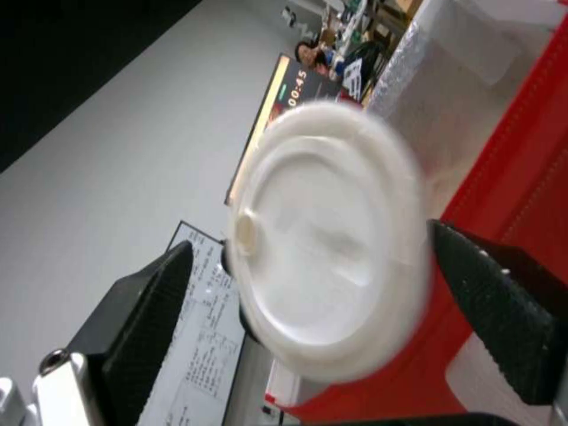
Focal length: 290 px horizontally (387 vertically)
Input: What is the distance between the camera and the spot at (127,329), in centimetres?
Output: About 7.6 centimetres from the camera.
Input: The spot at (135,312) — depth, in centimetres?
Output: 8.0 centimetres.
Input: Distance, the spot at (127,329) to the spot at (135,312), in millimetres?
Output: My estimate is 5 millimetres.
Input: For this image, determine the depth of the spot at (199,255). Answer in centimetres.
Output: The spot at (199,255) sits about 254.4 centimetres away.
